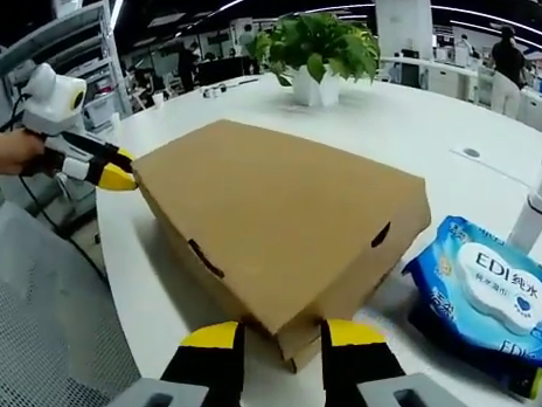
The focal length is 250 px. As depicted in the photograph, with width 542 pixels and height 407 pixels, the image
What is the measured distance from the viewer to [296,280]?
0.11 meters

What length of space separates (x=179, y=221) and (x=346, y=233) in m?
0.11

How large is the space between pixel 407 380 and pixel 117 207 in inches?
18.51

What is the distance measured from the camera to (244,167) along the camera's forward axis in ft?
0.67

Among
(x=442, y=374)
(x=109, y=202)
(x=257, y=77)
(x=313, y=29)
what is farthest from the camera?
(x=257, y=77)

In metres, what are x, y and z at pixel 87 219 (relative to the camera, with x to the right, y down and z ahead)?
(-1.781, 0.129, 1.891)

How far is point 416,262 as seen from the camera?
147 mm

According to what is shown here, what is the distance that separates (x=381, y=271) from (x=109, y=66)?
2.47m

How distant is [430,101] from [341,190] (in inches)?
31.45

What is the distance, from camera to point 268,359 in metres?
0.16

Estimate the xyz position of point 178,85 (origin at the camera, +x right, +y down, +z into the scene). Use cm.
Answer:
(-212.8, -268.3, 488.2)

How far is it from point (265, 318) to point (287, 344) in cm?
1.9

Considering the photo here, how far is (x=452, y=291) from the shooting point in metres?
0.13

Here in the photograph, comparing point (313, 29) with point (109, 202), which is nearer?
point (109, 202)

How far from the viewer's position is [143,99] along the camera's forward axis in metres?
4.60

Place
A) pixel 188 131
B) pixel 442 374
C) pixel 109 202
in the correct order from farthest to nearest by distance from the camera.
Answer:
pixel 188 131, pixel 109 202, pixel 442 374

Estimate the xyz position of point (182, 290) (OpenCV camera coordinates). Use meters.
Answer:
(-0.090, 0.087, 0.226)

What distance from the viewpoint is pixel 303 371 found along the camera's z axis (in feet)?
0.49

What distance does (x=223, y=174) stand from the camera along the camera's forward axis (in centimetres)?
20.2

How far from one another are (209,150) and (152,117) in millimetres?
1002

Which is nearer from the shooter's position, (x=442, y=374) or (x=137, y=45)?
(x=442, y=374)

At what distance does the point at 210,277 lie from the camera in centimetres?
13.2

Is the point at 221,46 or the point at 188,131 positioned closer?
the point at 188,131
